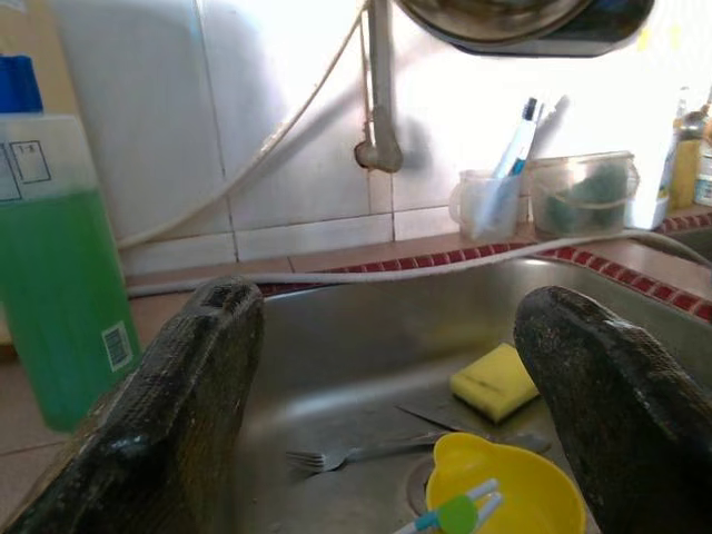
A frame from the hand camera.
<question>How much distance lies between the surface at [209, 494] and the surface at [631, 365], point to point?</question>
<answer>About 2.7 inches.</answer>
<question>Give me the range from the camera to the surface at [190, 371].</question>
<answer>The surface at [190, 371] sits about 2.6 inches away.</answer>
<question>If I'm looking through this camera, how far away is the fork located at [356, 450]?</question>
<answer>I'd estimate 17.5 inches.</answer>
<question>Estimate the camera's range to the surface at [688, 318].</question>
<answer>It's 14.5 inches away.</answer>
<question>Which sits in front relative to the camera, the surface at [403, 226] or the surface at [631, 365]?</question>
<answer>The surface at [631, 365], I think.</answer>
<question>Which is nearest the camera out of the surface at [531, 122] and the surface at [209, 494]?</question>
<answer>Going with the surface at [209, 494].</answer>
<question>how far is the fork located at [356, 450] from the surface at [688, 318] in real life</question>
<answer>It comes to 12.5 inches.</answer>
